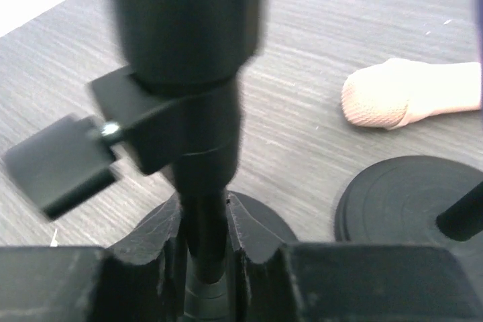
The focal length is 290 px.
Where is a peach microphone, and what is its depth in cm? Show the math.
Pixel: (402, 90)
Edges: (411, 60), (411, 123)
Apparent size = 123 - 60 = 63 px
True size: about 4.3 cm
Depth = focal length * true size / apparent size = 290 * 4.3 / 63 = 19.8 cm
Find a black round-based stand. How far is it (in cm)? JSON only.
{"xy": [419, 199], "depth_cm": 16.9}
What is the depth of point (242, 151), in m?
0.229
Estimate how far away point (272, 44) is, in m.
0.306
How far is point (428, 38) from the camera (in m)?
0.281
